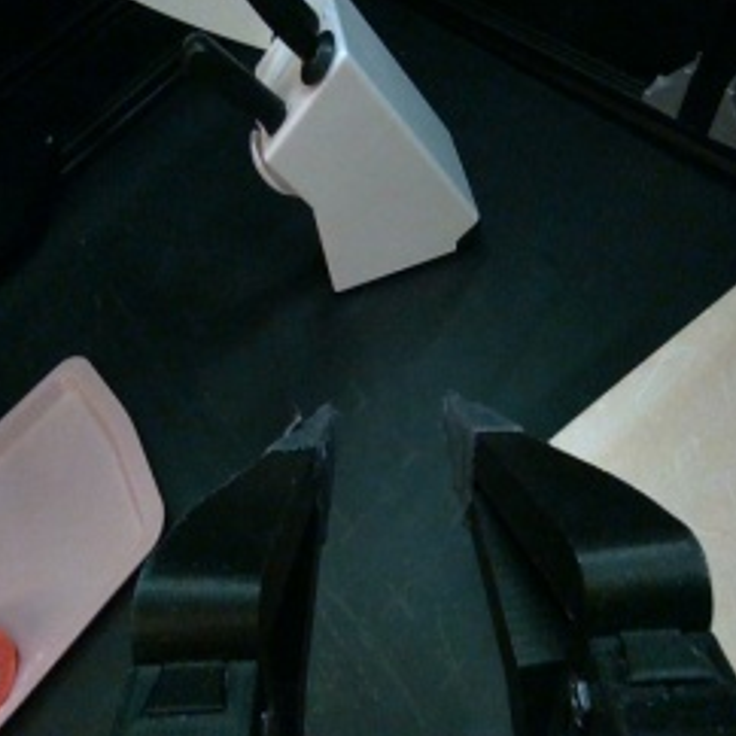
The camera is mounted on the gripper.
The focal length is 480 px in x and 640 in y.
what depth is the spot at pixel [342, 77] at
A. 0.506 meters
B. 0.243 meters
B.
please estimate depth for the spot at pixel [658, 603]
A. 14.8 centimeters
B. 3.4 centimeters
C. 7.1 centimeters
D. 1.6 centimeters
C.
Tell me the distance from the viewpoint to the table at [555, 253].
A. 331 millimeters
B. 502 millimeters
A.
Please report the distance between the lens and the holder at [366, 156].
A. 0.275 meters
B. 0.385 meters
A.
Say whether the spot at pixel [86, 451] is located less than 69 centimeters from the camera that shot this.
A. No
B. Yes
B.
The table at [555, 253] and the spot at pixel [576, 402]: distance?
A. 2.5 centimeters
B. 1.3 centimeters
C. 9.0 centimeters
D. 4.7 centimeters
C.
